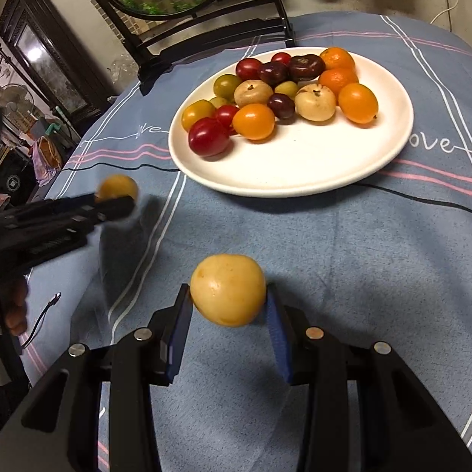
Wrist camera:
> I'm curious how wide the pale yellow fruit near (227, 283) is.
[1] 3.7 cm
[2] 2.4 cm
1
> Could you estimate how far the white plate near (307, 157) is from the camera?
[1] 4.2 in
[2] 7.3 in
2
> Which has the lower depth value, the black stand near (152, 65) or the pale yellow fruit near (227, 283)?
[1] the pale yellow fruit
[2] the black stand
1
